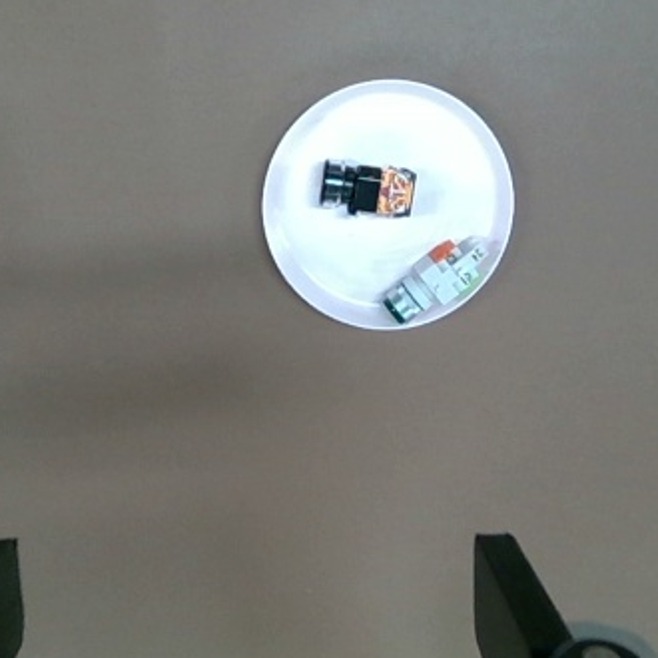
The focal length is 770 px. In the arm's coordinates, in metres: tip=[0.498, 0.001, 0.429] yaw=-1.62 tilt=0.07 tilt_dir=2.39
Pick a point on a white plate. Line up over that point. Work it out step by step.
White plate: at (339, 258)
Going straight down, the gripper lands at: (304, 251)
Gap right in the image ≈ 0.027 m
Gap up in the image ≈ -0.006 m
Image right, in the arm's axes = (cos(yaw), sin(yaw)) = (cos(-1.62), sin(-1.62)) = (-0.049, -0.999)
Image up, in the arm's axes = (-sin(yaw), cos(yaw)) = (0.999, -0.049)
Move = gap right × image right + gap up × image up = 0.027 × (-0.049, -0.999) + (-0.006) × (0.999, -0.049) = (-0.007, -0.027) m
New position = tip + move = (0.498, 0.001) + (-0.007, -0.027) = (0.491, -0.026) m
Distance to move = √((-0.007)² + (-0.027)²) = 0.028 m
Lined up before moving (within 0.02 m)? 0.028 ≥ 0.02, so no
